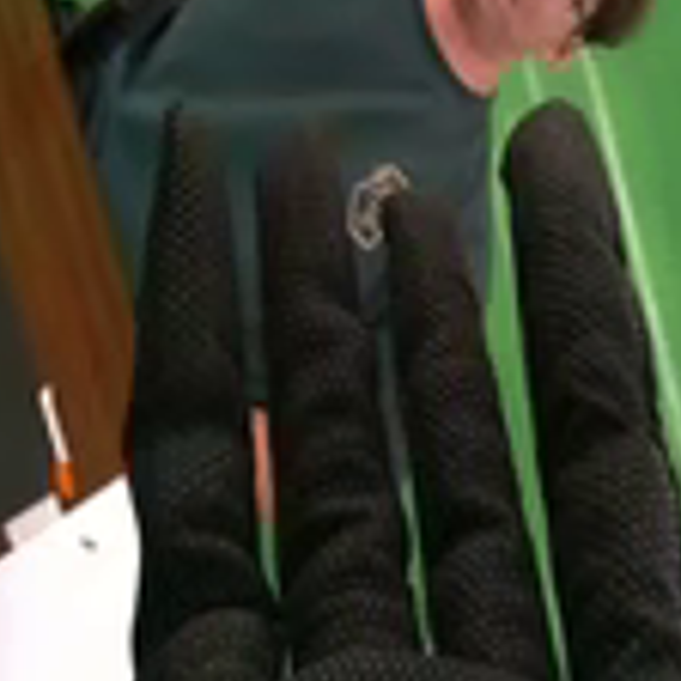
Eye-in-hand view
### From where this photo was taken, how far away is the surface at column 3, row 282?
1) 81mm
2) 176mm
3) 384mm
3)

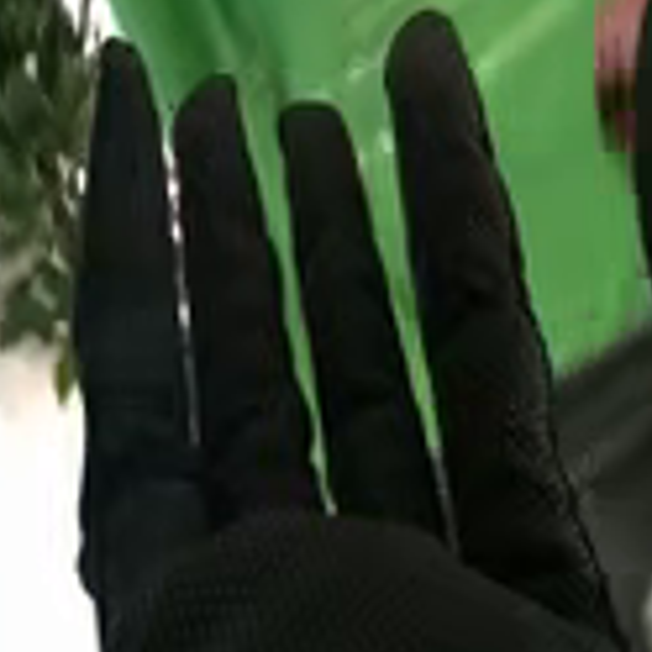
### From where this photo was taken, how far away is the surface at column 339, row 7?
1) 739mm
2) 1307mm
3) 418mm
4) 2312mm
2)

